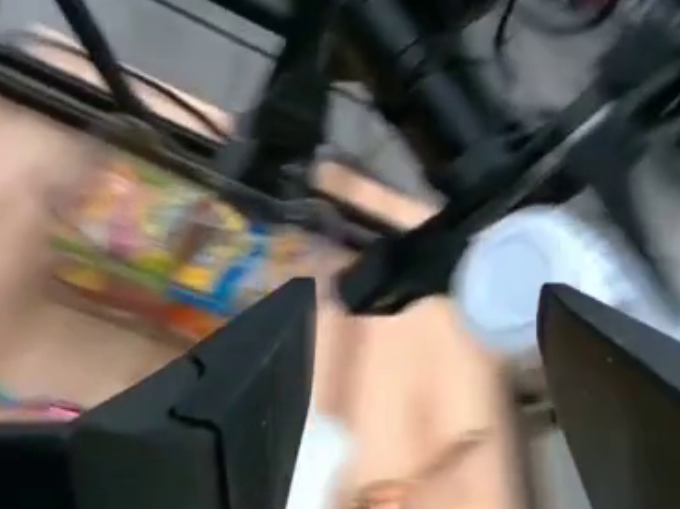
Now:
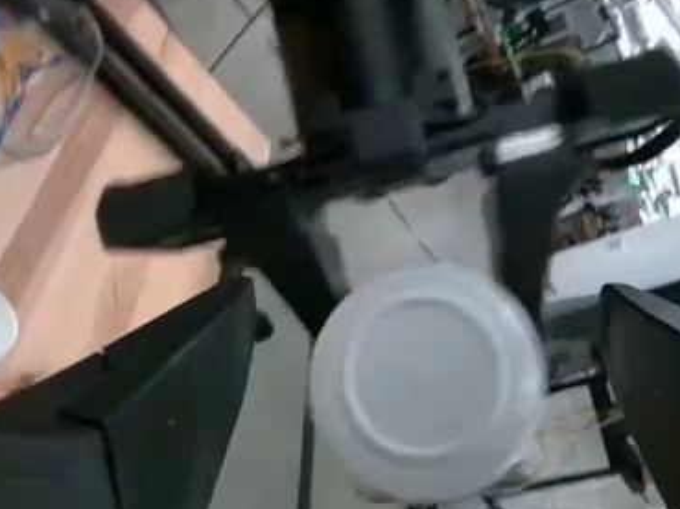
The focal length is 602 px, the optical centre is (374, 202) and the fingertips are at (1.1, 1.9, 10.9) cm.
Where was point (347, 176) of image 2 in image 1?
[480, 205]
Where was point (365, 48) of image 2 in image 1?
[447, 118]
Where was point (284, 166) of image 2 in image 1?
[436, 218]
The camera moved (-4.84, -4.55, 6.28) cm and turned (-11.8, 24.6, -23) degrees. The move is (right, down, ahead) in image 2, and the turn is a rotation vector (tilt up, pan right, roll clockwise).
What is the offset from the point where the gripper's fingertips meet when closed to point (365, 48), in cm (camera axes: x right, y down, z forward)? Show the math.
In image 1: (447, 118)
Lens distortion: small
With the camera's turn undone = (447, 118) rotated by (11.8, -24.6, 23) degrees = (243, -32)
Parallax in x = 243 − 365 = -122 px
Pixels from centre = 243 − 374 = -131 px
Depth = (focal length × move right − pixels from centre × move ahead) ÷ parallax = (602 × (-4.84) − (-131) × 6.28) ÷ (-122) = (-2913.68 − (-822.68)) ÷ (-122) = -2091 ÷ (-122) = 17.1 cm
Right of the camera = (x − centre x) × depth ÷ focal length = (365 − 374) × 17.1 ÷ 602 = -0.3 cm
Down from the camera = (y − centre y) × depth ÷ focal length = (48 − 202) × 17.1 ÷ 602 = -4.4 cm
From the fingertips = (right, down, depth) − fingertips = (-0.3, -4.4, 17.1) − (1.1, 1.9, 10.9) = (-1.4, -6.3, 6.2) cm
Would the fingertips close on that exact spot? no
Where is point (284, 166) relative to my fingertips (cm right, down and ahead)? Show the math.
In image 1: (436, 218)
Lens distortion: small
With the camera's turn undone = (436, 218) rotated by (11.8, -24.6, 23) degrees = (190, 62)
Parallax in y = 62 − 166 = -104 px
Pixels from centre = 62 − 202 = -140 px
Depth = (focal length × move down − pixels from centre × move ahead) ÷ parallax = (602 × (-4.55) − (-140) × 6.28) ÷ (-104) = (-2739.1 − (-879.2)) ÷ (-104) = -1859.9 ÷ (-104) = 17.9 cm
Right of the camera = (x − centre x) × depth ÷ focal length = (284 − 374) × 17.9 ÷ 602 = -2.7 cm
Down from the camera = (y − centre y) × depth ÷ focal length = (166 − 202) × 17.9 ÷ 602 = -1.1 cm
From the fingertips = (right, down, depth) − fingertips = (-2.7, -1.1, 17.9) − (1.1, 1.9, 10.9) = (-3.8, -3.0, 7.0) cm
Would the fingertips close on that exact spot? no
